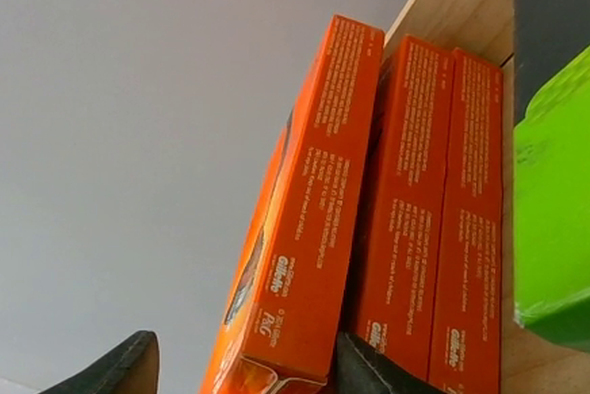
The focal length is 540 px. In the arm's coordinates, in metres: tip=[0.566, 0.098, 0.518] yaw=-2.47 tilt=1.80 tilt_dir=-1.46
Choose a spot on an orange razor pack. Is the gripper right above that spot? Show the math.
Orange razor pack: at (298, 215)
Going straight down, the gripper lands at: (237, 335)
Error right in the image ≈ 0.035 m
Error up in the image ≈ 0.025 m
Image right, in the arm's axes = (cos(yaw), sin(yaw)) = (cos(-2.47), sin(-2.47)) = (-0.783, -0.622)
Image up, in the arm's axes = (-sin(yaw), cos(yaw)) = (0.622, -0.783)
Move = error right * image right + error up * image up = 0.035 * (-0.783, -0.622) + 0.025 * (0.622, -0.783) = (-0.012, -0.041) m
New position = tip + move = (0.566, 0.098) + (-0.012, -0.041) = (0.554, 0.057) m
Length of the move = sqrt((-0.012)^2 + (-0.041)^2) = 0.043 m
Lined up (within 0.02 m)? 0.043 >= 0.02, so no
